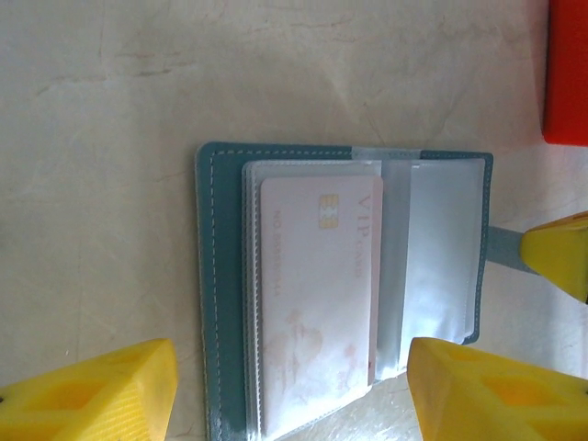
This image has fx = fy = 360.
distant one of the surface at (113, 423), the surface at (360, 406)	the surface at (360, 406)
depth of the surface at (438, 242)	16.6 cm
closest to lens, the surface at (313, 83) or the surface at (578, 292)	the surface at (313, 83)
3D dist the surface at (438, 242) to the surface at (341, 148)	7.0 cm
the surface at (543, 59) depth value	23.0 cm
camera depth of the surface at (341, 148)	13.3 cm
the surface at (543, 59)–the surface at (360, 406) distance	24.0 cm
